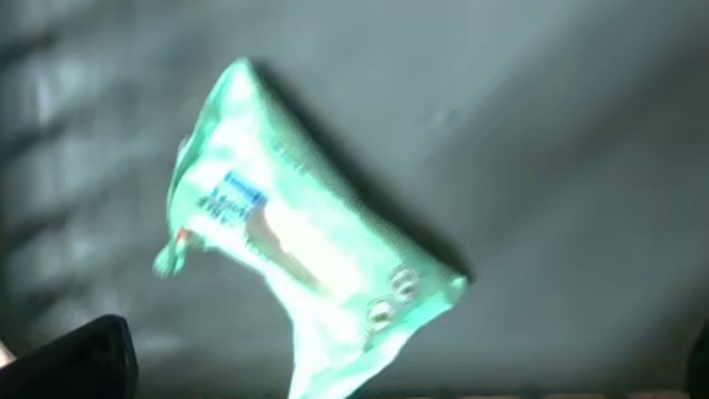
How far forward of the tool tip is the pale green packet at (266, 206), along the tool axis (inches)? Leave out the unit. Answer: 4.0
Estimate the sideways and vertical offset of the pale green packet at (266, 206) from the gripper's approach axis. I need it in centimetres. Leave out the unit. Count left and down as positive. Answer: [5.0, 3.6]
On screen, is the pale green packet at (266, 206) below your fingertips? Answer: no
